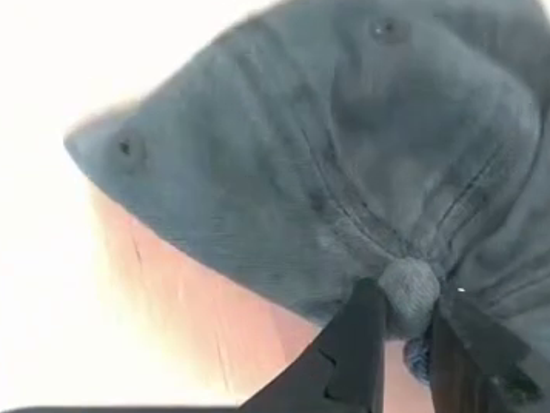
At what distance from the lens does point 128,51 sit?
21.4 cm

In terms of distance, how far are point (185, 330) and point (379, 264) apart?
7.1 cm

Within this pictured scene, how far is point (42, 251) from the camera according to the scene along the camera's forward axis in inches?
6.29

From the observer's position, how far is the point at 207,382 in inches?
5.52

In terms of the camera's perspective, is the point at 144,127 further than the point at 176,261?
No

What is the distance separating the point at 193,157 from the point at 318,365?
68mm

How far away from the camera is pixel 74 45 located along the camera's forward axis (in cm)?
21.2

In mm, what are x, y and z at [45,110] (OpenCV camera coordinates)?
(-79, -33, 192)

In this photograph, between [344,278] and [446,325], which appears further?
[344,278]

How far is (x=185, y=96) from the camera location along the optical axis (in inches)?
5.11

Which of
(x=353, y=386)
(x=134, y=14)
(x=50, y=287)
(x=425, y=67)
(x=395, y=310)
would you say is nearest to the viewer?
(x=353, y=386)

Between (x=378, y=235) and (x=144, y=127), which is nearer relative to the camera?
(x=378, y=235)

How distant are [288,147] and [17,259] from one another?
9.2cm

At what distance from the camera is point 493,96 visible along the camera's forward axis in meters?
0.117

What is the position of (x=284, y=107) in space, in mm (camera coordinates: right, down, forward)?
(3, -24, 122)

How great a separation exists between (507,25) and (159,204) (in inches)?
4.09

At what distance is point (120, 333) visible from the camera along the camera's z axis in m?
0.147

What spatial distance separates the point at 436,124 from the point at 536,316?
50mm

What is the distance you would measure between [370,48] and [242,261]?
0.208 ft

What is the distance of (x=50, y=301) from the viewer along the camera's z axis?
5.94 inches

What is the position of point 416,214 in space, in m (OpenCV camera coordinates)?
(0.031, 0.002, 0.106)

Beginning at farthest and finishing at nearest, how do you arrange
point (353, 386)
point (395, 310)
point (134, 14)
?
point (134, 14) > point (395, 310) > point (353, 386)

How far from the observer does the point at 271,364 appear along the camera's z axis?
144mm
